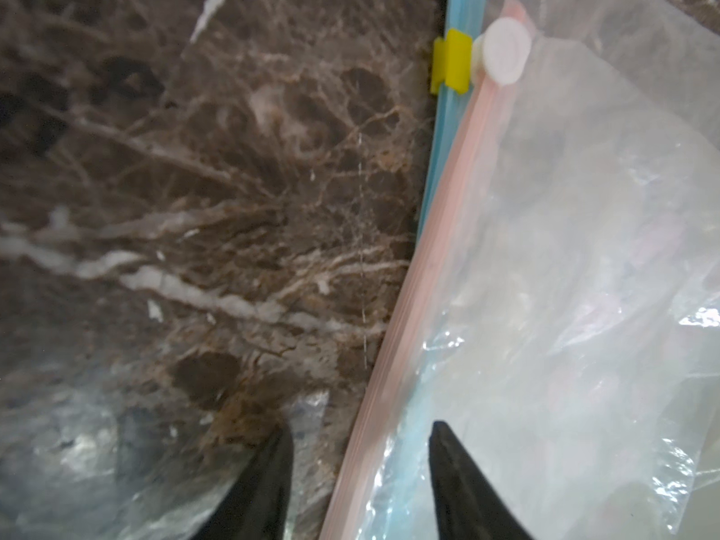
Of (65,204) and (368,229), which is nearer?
(65,204)

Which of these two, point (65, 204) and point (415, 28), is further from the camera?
point (415, 28)

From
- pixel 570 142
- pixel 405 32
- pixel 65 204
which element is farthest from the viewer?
pixel 570 142

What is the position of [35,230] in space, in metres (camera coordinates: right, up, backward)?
(-0.065, 0.007, -0.061)

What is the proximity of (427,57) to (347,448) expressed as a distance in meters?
0.123

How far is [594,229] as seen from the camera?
11.6 cm

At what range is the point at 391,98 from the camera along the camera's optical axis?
8.7 centimetres

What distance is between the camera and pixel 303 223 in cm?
8.4

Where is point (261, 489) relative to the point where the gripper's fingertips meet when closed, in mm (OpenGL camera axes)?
(-23, 4, 27)

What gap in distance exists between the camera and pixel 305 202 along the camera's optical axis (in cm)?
8.3

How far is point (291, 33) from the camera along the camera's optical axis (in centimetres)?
7.3

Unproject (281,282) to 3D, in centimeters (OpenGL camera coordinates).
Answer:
(-2.2, -0.3, -8.5)

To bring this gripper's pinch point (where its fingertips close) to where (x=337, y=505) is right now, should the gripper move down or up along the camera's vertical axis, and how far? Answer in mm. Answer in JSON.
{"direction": "down", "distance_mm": 30}

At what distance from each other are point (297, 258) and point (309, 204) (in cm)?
1.4

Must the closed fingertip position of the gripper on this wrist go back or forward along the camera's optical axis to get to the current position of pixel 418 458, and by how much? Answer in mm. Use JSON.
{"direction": "forward", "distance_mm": 25}

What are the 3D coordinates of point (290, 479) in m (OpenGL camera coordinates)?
(-0.022, -0.062, -0.096)

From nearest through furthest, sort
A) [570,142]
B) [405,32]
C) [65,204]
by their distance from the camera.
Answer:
[65,204]
[405,32]
[570,142]

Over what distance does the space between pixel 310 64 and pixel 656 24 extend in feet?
0.484

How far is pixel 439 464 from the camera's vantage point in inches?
3.31

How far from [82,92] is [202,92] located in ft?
0.071

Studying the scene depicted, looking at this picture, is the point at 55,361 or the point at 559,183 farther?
the point at 559,183

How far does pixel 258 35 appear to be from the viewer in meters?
0.070

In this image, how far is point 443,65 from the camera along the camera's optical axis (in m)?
0.089

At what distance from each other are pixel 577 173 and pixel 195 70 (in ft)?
0.410

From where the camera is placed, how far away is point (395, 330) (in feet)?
0.340

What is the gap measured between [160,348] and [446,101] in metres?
0.102

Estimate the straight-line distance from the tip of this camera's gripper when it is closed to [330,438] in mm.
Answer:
15
